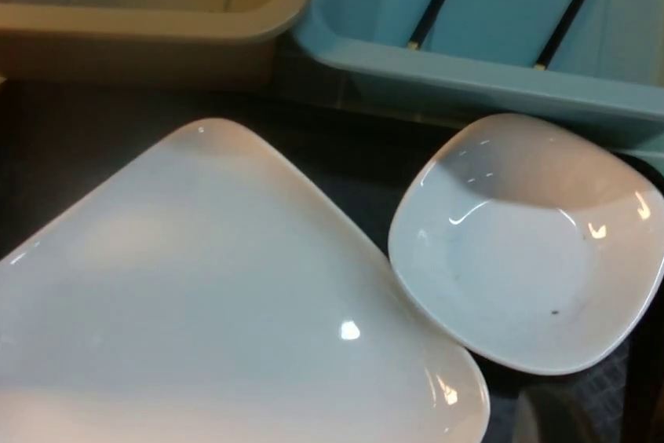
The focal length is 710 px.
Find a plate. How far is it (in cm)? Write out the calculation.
Location: (533, 235)
Edge pixels: (424, 168), (637, 320)
Span in pixels = sqrt((637 - 424)^2 + (320 - 168)^2) = 262 px
Physical span ≈ 12.6 cm
Distance from the camera = focal length * physical span / span in pixels = 710 * 12.6 / 262 = 34.1 cm
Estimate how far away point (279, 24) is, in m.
0.317
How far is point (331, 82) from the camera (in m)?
0.415
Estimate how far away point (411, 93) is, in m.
0.375
